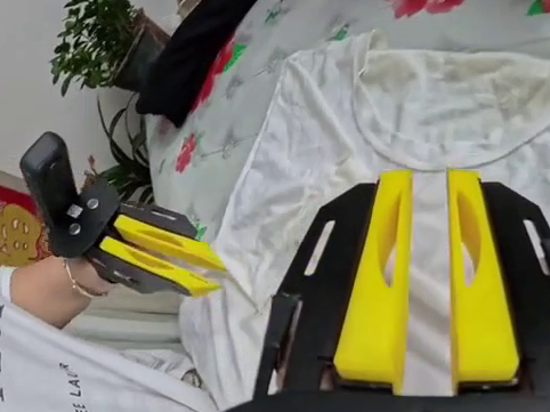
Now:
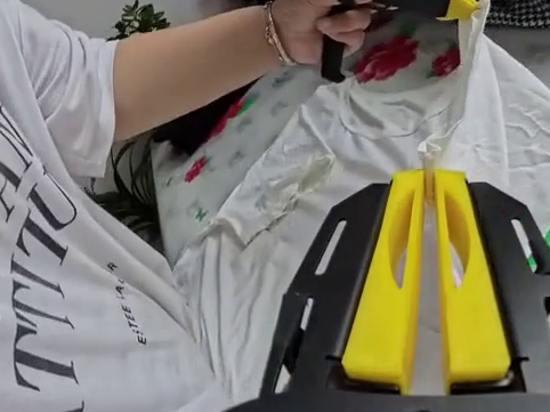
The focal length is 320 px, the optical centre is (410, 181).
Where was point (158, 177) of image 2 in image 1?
[151, 157]
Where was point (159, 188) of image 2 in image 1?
[153, 174]
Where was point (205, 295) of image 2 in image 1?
[227, 365]
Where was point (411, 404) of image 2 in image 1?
on the gripper
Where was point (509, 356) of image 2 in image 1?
on the gripper
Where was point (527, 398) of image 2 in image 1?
on the gripper
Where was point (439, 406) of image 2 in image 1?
on the gripper
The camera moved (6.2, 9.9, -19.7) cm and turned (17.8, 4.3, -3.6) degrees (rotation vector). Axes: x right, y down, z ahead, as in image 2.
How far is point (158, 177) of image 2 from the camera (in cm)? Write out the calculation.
Match in image 1: (151, 157)
Lens distortion: too large to triangulate
Depth by eye ~ 79.5 cm
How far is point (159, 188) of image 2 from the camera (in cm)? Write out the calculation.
Match in image 1: (153, 174)
Lens distortion: too large to triangulate
Depth by eye ~ 73.3 cm
